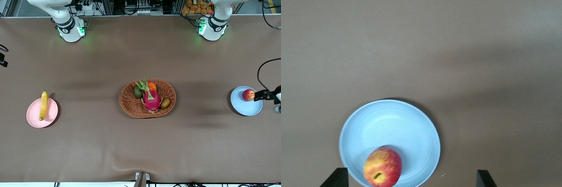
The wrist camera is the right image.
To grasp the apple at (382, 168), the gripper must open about 7.0 cm.
